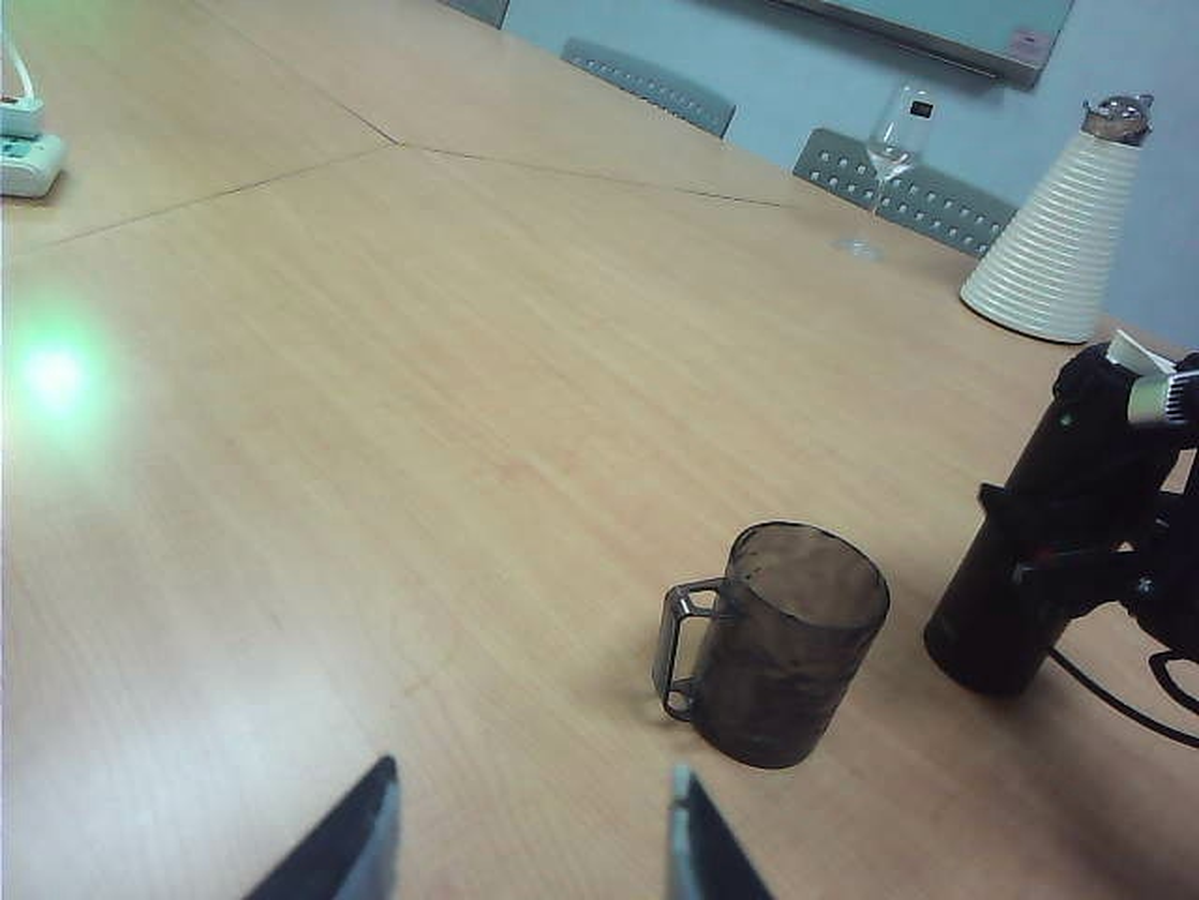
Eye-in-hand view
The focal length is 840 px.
How wide is the cup from the gripper's point of view? Answer in inches.
=> 3.6 inches
Camera-to-cup range? Answer in inches.
=> 14.7 inches
